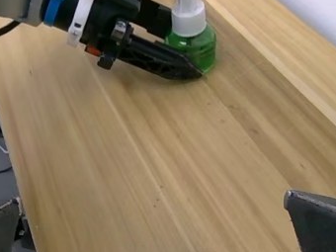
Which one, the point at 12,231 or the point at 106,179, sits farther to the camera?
the point at 106,179

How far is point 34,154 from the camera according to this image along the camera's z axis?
0.355 m

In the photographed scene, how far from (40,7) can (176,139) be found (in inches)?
6.28

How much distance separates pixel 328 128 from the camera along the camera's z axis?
0.334 m

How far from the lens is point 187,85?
38.4 centimetres

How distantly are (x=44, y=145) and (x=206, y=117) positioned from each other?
0.506 feet

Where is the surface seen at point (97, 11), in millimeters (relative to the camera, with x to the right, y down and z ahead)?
(-58, -92, 319)

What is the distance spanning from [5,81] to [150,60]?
0.182m

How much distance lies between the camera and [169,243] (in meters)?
0.287

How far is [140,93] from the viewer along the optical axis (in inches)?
15.15

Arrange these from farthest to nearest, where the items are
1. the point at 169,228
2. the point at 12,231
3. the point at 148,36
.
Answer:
the point at 148,36
the point at 169,228
the point at 12,231

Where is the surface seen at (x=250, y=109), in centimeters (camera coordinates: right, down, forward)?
(7.2, -1.4, 35.6)

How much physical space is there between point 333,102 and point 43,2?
0.258 meters

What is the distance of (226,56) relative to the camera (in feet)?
1.313

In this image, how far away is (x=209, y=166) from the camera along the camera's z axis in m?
0.325

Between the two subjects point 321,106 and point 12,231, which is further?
point 321,106

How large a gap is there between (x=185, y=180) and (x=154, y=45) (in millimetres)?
123

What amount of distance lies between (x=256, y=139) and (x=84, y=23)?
0.172 metres

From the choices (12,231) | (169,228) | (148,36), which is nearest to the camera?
(12,231)

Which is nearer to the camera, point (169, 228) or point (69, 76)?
point (169, 228)

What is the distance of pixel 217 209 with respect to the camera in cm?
30.1

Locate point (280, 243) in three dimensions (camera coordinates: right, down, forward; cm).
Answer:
(8.0, 8.5, 27.9)

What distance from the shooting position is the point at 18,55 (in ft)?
1.468
